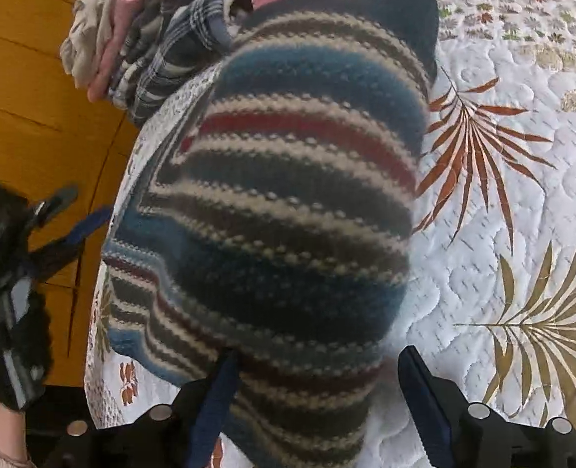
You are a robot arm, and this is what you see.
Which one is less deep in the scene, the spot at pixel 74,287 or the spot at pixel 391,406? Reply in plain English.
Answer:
Between the spot at pixel 74,287 and the spot at pixel 391,406, the one that comes first in depth is the spot at pixel 391,406.
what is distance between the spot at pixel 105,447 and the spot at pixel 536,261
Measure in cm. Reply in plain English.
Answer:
The 3D distance between the spot at pixel 105,447 and the spot at pixel 536,261 comes to 17.7 cm.
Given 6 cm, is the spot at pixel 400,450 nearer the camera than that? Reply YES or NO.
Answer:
NO
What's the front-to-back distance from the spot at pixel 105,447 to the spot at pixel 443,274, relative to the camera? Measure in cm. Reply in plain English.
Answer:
Depth-wise, the spot at pixel 443,274 exceeds the spot at pixel 105,447 by 7.5 cm.
